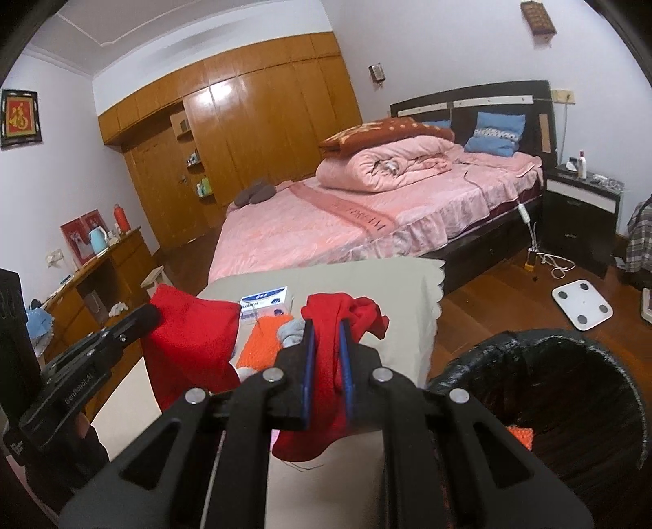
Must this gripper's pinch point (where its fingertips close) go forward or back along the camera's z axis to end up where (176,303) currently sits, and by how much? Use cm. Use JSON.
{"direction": "forward", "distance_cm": 4.0}

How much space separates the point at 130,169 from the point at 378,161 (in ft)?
12.42

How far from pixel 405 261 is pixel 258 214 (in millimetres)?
1190

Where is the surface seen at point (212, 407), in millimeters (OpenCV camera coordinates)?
(-37, 45, 65)

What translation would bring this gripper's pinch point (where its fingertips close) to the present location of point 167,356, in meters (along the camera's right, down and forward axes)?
(-0.125, 0.033, 0.026)

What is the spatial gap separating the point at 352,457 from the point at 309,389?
0.667 feet

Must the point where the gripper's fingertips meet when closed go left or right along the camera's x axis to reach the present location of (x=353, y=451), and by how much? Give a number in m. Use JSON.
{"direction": "right", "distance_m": 0.026}

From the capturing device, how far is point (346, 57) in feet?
8.49

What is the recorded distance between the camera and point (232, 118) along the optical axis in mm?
2629

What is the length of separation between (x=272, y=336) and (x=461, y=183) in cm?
109.5

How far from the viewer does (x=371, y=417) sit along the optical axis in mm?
64

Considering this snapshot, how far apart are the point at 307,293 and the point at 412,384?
420mm

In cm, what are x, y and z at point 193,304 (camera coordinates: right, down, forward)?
(-10.9, 3.1, 18.2)

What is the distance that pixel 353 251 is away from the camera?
85.2 centimetres

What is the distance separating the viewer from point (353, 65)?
2.59m

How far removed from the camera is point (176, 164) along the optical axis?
296.9 cm

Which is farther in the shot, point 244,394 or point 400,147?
point 400,147

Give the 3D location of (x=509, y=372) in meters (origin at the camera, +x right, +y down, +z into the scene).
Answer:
(0.215, 0.125, 0.215)

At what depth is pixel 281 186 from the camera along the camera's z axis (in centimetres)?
205.1

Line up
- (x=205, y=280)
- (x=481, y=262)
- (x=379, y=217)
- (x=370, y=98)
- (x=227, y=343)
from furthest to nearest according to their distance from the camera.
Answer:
(x=370, y=98) > (x=205, y=280) > (x=481, y=262) > (x=379, y=217) > (x=227, y=343)

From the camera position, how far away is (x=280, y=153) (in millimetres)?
3026

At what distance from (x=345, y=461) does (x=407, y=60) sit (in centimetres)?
285.4

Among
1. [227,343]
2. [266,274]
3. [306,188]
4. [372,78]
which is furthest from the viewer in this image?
[372,78]

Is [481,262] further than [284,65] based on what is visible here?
No

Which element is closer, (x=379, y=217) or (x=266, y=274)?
(x=266, y=274)

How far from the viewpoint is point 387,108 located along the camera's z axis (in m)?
2.49

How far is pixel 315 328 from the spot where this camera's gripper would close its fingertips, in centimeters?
1.9
